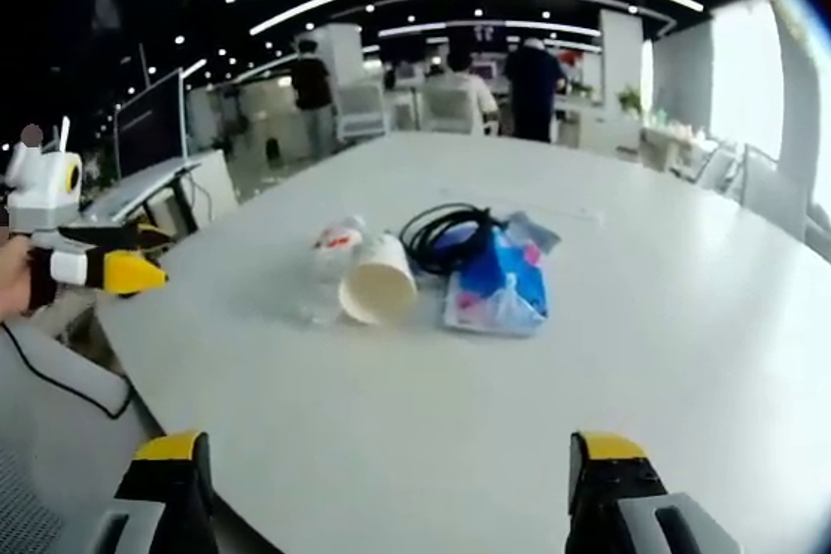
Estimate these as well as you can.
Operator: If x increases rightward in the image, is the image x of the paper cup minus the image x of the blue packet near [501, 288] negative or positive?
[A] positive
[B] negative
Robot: B
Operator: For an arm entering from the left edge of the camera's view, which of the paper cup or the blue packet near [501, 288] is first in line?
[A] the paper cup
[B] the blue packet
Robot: A
